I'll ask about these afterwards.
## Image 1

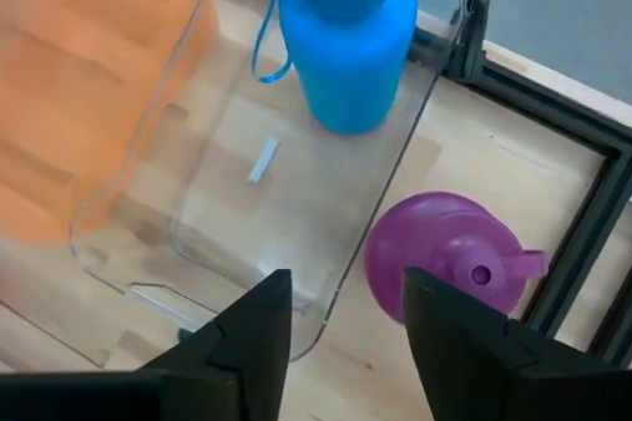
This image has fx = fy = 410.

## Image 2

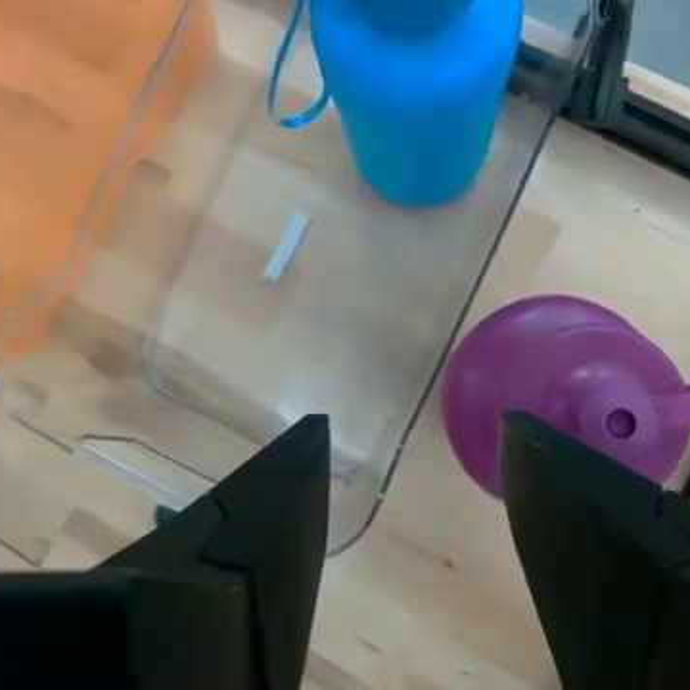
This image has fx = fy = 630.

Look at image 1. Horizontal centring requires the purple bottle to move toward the left.
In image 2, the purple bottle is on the right.
